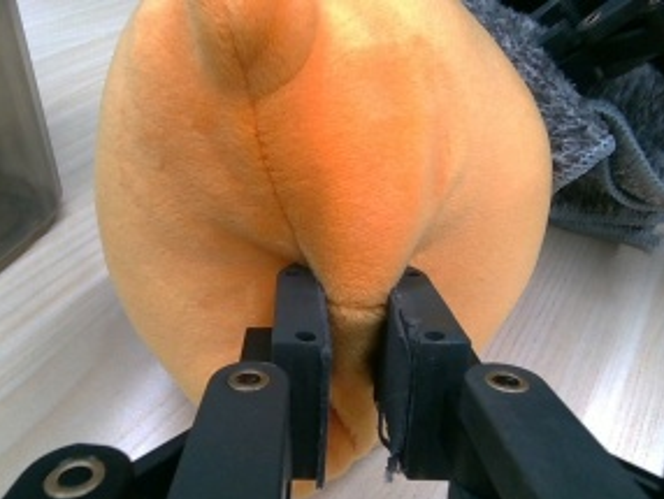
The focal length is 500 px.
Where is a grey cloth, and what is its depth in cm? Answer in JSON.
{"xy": [630, 184], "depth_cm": 17.4}
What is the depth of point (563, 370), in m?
0.178
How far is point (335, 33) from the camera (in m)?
0.079
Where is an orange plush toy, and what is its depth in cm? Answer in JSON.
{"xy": [323, 133], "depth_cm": 8.1}
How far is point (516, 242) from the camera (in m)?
0.119
